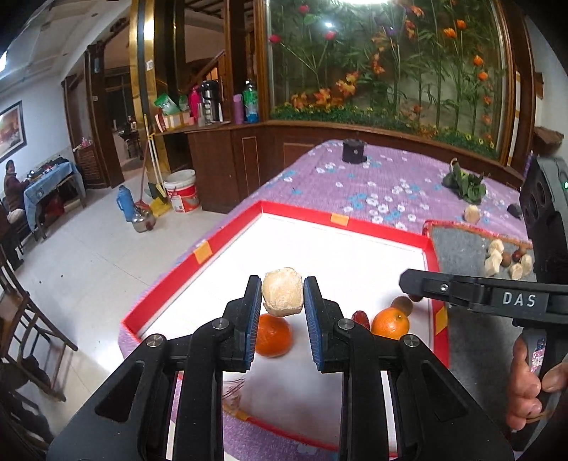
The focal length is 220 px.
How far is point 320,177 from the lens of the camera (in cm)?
47.5

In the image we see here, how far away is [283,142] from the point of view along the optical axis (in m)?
1.452

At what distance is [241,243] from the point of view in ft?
0.936

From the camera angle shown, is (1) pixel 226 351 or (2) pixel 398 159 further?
(2) pixel 398 159

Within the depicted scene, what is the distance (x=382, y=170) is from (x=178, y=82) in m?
2.090

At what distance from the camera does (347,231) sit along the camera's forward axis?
0.297 m

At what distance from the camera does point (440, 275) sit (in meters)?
0.117

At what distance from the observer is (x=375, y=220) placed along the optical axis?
33.2 centimetres

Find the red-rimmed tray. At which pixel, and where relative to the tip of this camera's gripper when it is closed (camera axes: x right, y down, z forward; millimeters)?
(341, 217), offset (83, -55, 163)

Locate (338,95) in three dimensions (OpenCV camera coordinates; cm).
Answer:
(37.5, -88.7, 118.5)

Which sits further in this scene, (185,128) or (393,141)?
(185,128)

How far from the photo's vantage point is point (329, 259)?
0.847 ft

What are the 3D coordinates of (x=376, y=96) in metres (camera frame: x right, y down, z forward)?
(0.617, -0.881, 1.124)

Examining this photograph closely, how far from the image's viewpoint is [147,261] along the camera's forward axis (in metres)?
1.390

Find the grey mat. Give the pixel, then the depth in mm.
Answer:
[458, 248], 252 mm

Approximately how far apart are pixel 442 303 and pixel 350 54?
1489mm

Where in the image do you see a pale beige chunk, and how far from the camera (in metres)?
(282, 296), 0.113 metres

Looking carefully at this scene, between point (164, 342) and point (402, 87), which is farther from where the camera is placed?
point (402, 87)

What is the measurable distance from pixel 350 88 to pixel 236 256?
136.0cm

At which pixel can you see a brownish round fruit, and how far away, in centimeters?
(402, 306), 16.9 centimeters

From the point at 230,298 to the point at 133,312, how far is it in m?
0.099
